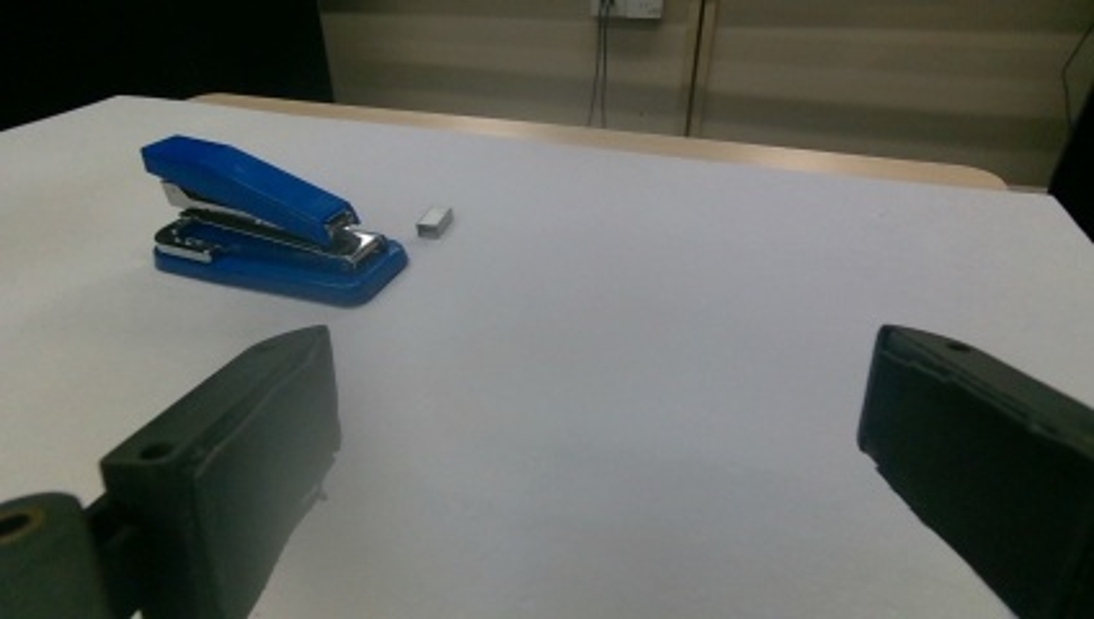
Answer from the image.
the blue stapler - width: 2.3 inches
depth at the blue stapler: 10.8 inches
width of the blue top cover in scene: 1.1 inches
depth at the blue top cover: 10.5 inches
